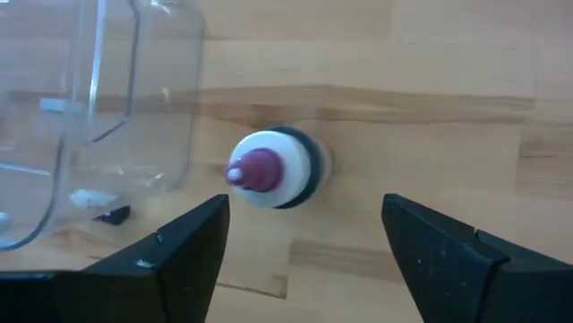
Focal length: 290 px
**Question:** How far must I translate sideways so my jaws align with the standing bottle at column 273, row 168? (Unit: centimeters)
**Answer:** 1.6 centimeters left

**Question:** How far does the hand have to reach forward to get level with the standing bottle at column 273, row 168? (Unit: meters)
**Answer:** about 0.021 meters

